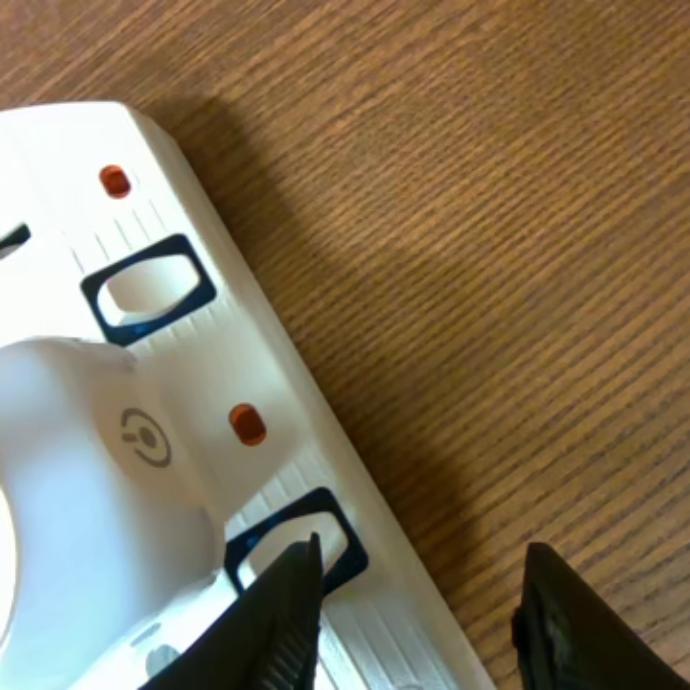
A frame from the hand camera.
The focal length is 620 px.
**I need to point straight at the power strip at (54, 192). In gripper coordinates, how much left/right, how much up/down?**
Move the gripper 6.9 centimeters left and 4.9 centimeters up.

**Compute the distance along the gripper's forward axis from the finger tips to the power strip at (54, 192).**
Estimated 4.4 centimeters.

